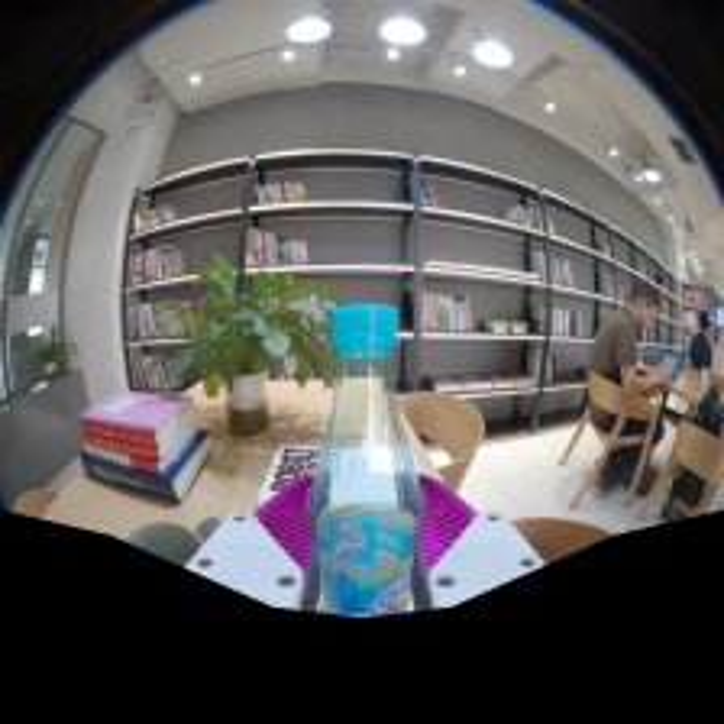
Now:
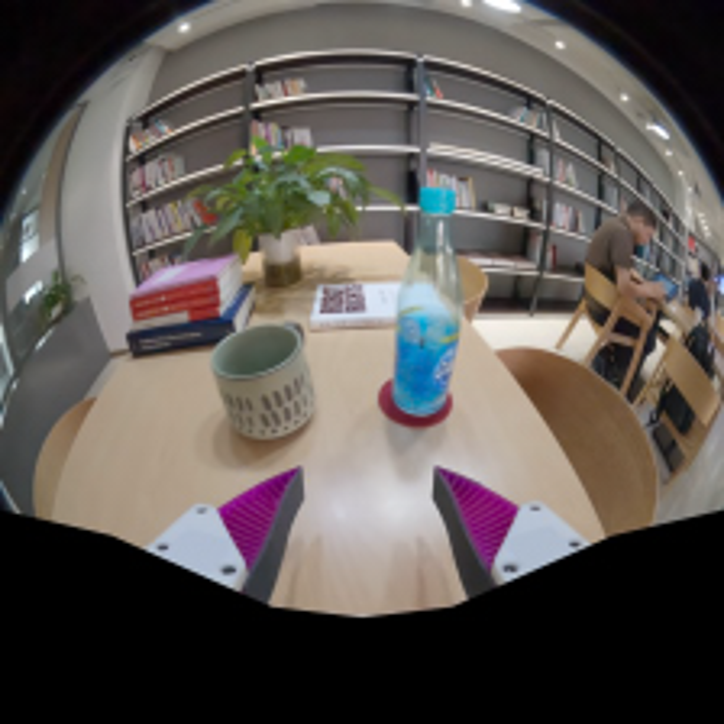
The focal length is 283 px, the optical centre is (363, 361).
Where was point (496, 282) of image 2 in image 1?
[496, 406]
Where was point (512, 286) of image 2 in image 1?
[512, 406]
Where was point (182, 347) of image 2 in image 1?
[128, 489]
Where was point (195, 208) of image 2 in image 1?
[189, 314]
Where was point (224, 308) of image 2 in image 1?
[166, 464]
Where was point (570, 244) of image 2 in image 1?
[570, 349]
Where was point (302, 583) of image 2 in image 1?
out of view
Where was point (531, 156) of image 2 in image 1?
[527, 261]
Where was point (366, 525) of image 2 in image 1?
out of view
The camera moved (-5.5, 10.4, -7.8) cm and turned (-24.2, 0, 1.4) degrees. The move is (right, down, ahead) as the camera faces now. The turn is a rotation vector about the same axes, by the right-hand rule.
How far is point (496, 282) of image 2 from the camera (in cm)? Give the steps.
Match in image 1: (496, 406)
Lens distortion: too large to triangulate
Depth ≈ 226.4 cm
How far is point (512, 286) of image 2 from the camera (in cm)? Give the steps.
Match in image 1: (512, 406)
Lens distortion: too large to triangulate
Depth ≈ 229.0 cm
